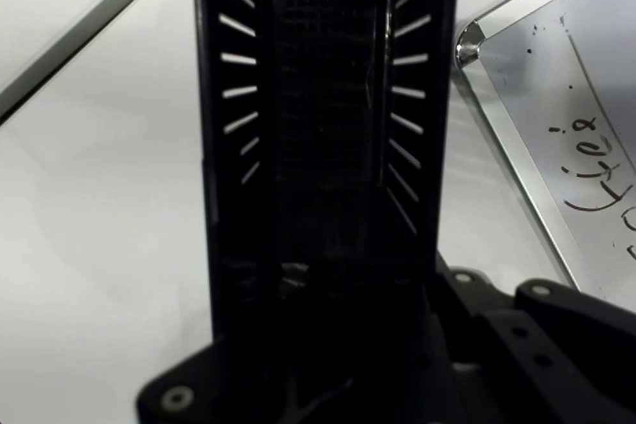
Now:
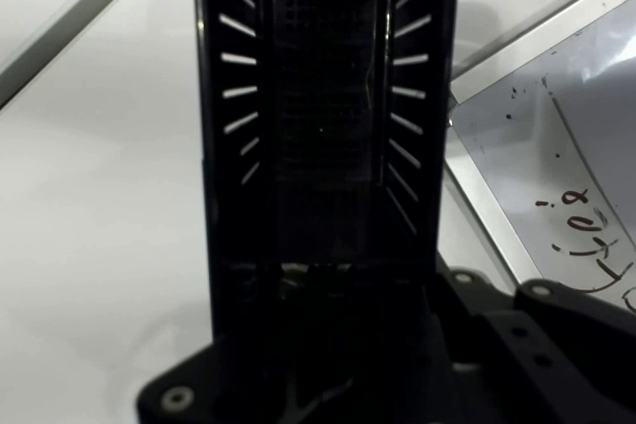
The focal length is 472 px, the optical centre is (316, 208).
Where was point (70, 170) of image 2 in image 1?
[146, 93]
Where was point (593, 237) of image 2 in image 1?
[598, 161]
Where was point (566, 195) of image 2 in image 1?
[576, 123]
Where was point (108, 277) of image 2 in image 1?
[173, 189]
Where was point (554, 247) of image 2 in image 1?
[563, 169]
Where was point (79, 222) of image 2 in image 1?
[151, 140]
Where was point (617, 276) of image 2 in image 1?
[618, 197]
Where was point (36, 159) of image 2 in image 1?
[118, 83]
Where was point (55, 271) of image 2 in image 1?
[128, 183]
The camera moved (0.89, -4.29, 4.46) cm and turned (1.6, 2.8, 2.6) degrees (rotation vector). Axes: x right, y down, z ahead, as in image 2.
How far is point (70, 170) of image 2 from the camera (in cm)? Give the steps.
Match in image 1: (146, 93)
Lens distortion: small
Without the rotation = (146, 93) rotated by (-1.6, -2.8, -2.6) degrees = (116, 113)
Parallax in y = 113 − 170 = -57 px
Pixels from centre = 113 − 208 = -95 px
Depth = (focal length × move down − pixels from centre × move ahead) ÷ parallax = (472 × (-4.29) − (-95) × 4.46) ÷ (-57) = (-2024.88 − (-423.7)) ÷ (-57) = -1601.18 ÷ (-57) = 28.1 cm
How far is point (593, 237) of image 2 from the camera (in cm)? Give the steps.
Match in image 1: (598, 161)
Lens distortion: small
Without the rotation = (598, 161) rotated by (-1.6, -2.8, -2.6) degrees = (565, 164)
Parallax in y = 164 − 237 = -73 px
Pixels from centre = 164 − 208 = -44 px
Depth = (focal length × move down − pixels from centre × move ahead) ÷ parallax = (472 × (-4.29) − (-44) × 4.46) ÷ (-73) = (-2024.88 − (-196.24)) ÷ (-73) = -1828.64 ÷ (-73) = 25.0 cm
